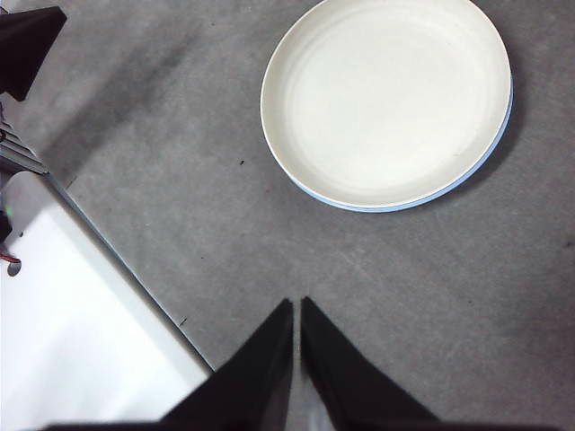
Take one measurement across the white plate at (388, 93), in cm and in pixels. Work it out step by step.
Actual size ≈ 20.3 cm
Opposite edges: (260, 105), (510, 105)
Apparent size = 510 − 260 = 250 px
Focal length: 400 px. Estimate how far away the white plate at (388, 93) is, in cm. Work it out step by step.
Distance from the camera = focal length × actual size ÷ apparent size = 400 × 20.3 ÷ 250 = 32.5 cm
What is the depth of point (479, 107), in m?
0.32
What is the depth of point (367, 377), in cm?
7.8
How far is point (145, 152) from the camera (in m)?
0.44
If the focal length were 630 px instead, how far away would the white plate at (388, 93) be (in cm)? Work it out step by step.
Distance from the camera = focal length × actual size ÷ apparent size = 630 × 20.3 ÷ 250 = 51.2 cm
